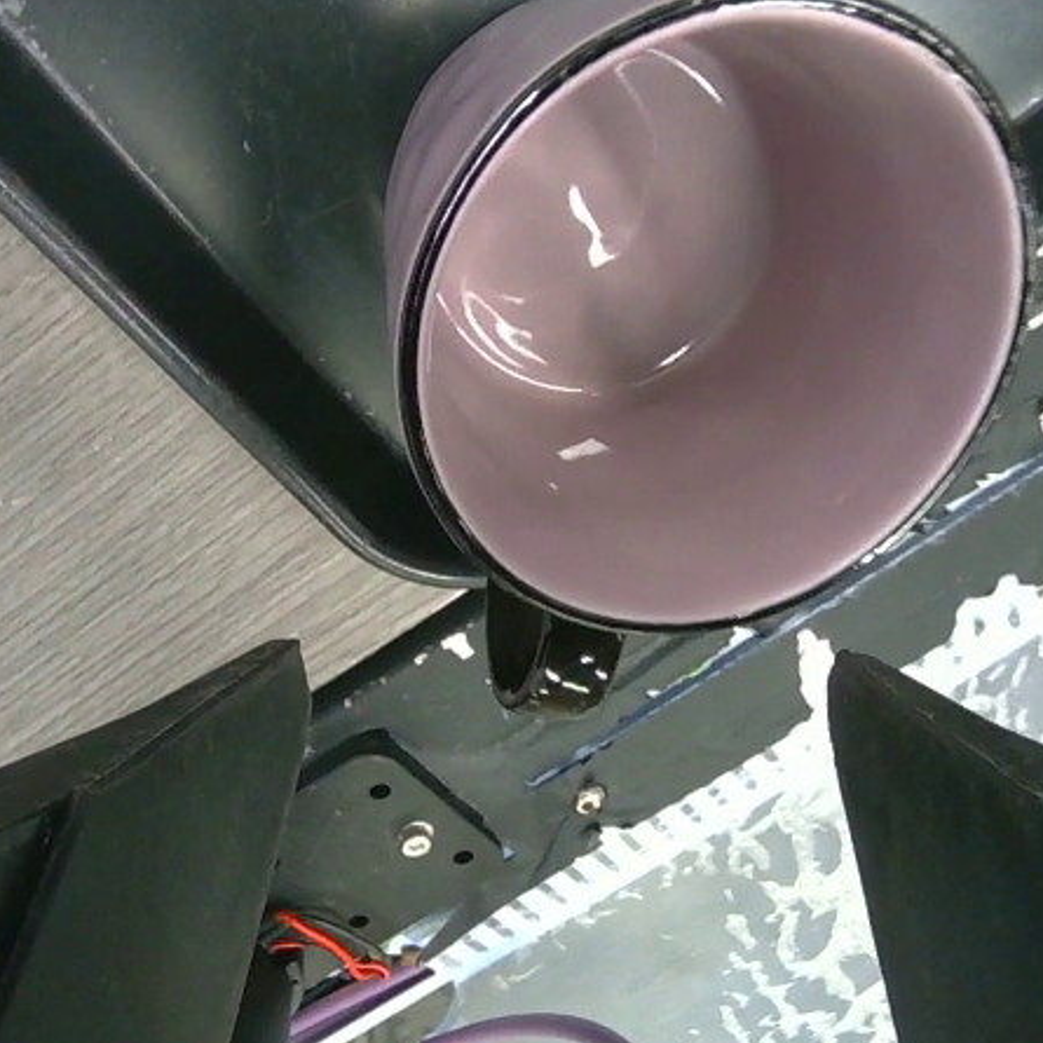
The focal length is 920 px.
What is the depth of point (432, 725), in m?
0.260
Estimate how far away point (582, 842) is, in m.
0.299
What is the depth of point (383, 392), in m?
0.202
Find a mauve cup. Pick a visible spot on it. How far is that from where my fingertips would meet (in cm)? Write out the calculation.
Where the fingertips would meet: pixel (565, 662), depth ~ 14.9 cm
Mauve cup: pixel (706, 235), depth ~ 19.1 cm
Forward = object depth - fingertip depth = 19.1 - 14.9 = 4.2 cm
Right of the fingertips ~ 2.9 cm
Down from the fingertips ~ -8.4 cm
Straight-line distance = sqrt(forward**2 + right**2 + down**2) = sqrt(4.2**2 + 2.9**2 + (-8.4)**2) = 9.8 cm
